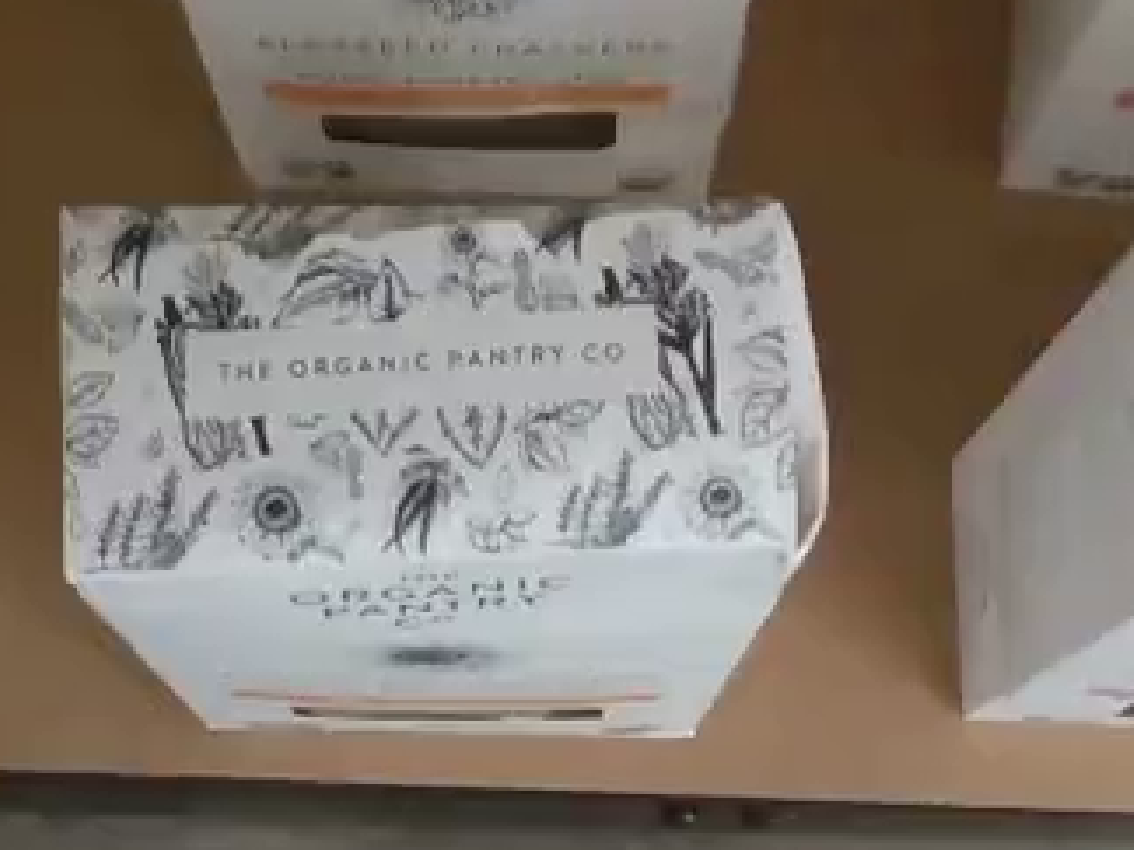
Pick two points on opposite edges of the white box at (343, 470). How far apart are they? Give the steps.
Actual size ~ 12.2 cm
Endpoints: (68, 473), (824, 467)
Apparent size = sqrt((824 - 68)**2 + (473 - 467)**2) = 756 px
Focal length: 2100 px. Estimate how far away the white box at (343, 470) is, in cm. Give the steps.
Distance from the camera = focal length * actual size / apparent size = 2100 * 12.2 / 756 = 33.9 cm
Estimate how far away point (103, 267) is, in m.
0.35
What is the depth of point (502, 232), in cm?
34.1
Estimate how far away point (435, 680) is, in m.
0.43
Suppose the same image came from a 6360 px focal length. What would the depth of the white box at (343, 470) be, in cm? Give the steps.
Distance from the camera = focal length * actual size / apparent size = 6360 * 12.2 / 756 = 102.6 cm
